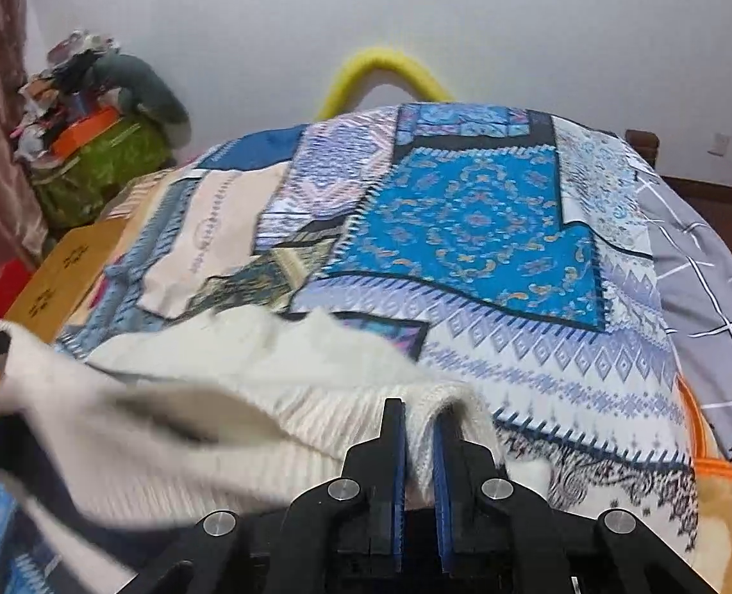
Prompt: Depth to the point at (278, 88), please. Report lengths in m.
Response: 1.319

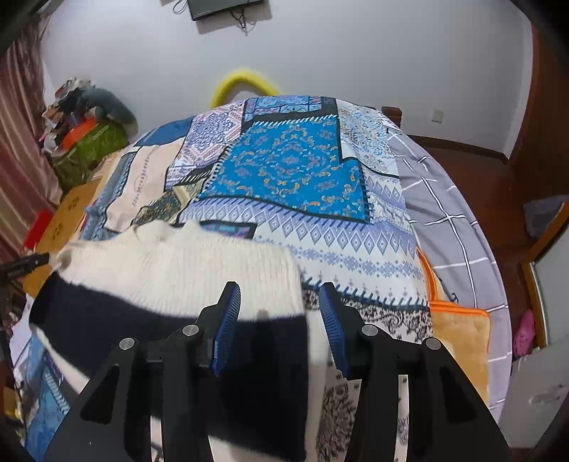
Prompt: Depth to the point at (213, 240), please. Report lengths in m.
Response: 0.196

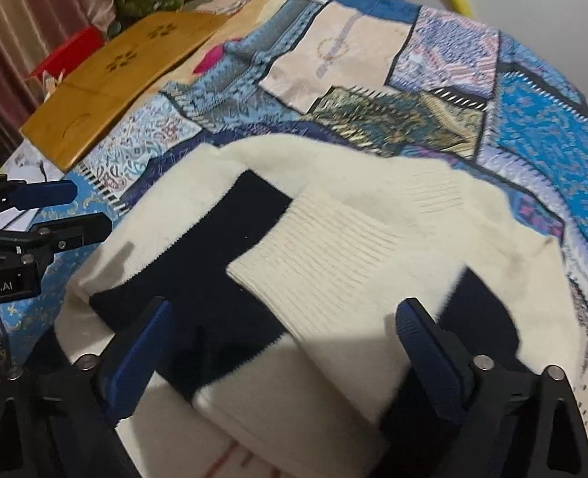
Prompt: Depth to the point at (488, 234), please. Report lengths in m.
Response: 0.171

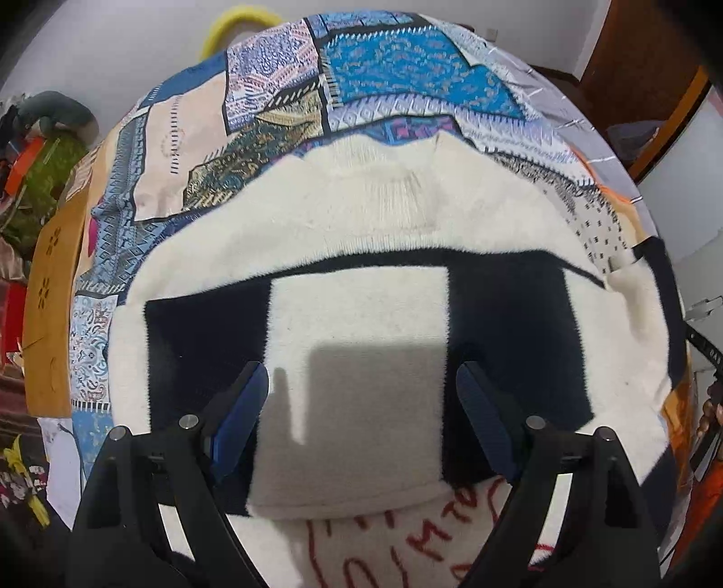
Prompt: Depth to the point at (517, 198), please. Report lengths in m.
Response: 0.170

